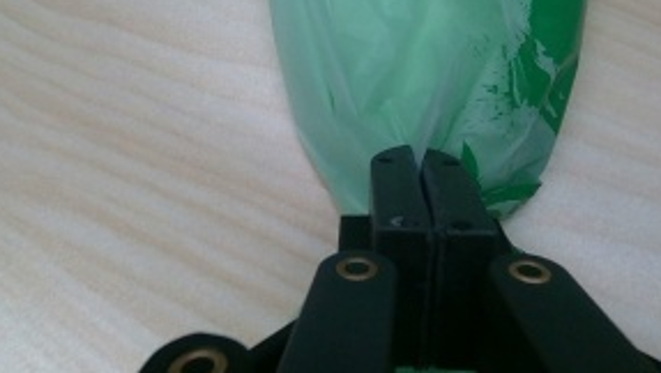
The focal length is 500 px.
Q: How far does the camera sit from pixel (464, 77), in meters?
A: 0.102m
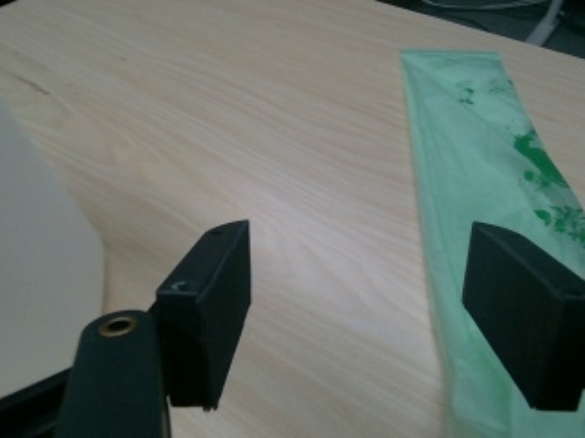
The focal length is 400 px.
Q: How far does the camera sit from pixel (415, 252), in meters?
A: 0.262m
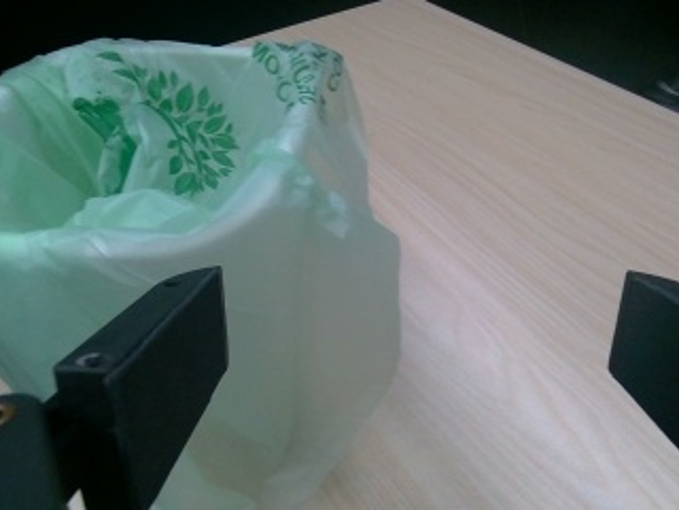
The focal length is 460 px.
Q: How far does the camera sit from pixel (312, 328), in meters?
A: 0.166m
